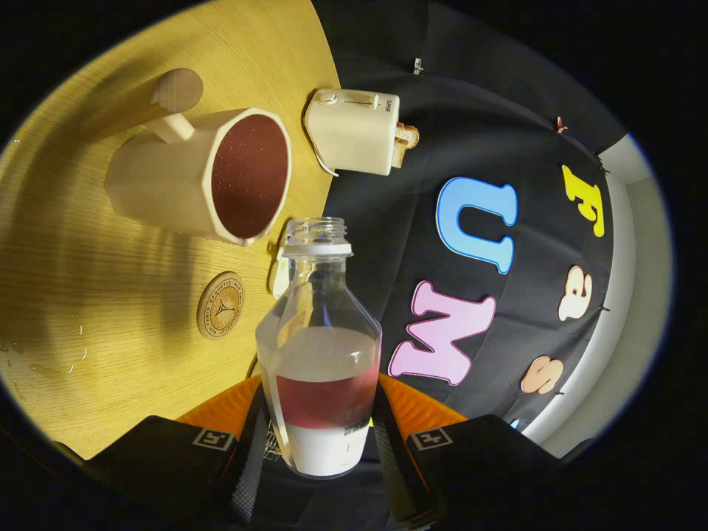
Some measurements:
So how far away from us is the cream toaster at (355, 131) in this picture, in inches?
Approx. 14.4 inches
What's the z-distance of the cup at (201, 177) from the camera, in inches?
Approx. 2.7 inches
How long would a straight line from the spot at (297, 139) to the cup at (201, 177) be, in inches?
Approx. 15.6 inches
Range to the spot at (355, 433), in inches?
Approx. 3.9 inches
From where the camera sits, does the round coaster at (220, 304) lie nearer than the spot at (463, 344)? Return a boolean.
True
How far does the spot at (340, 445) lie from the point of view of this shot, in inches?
Approx. 3.7 inches
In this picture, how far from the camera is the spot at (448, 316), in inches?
Approx. 28.0 inches
